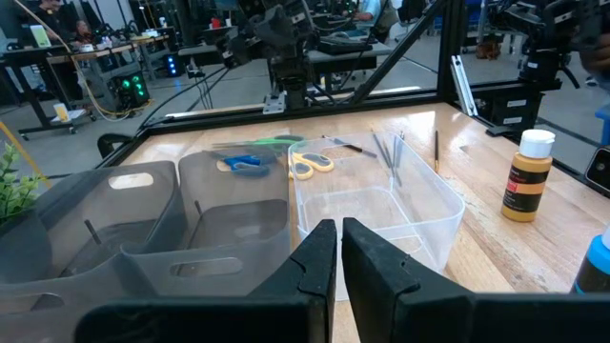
Distance from the fingertips to the plant at column 17, row 195: 0.356 metres.
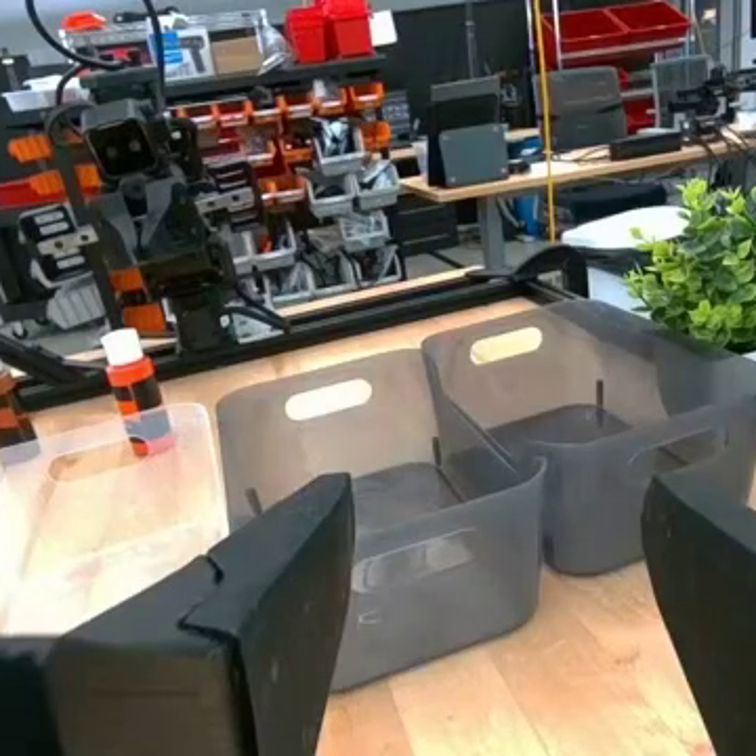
Distance from the fingertips to the plant at column 727, row 286: 0.334 metres.
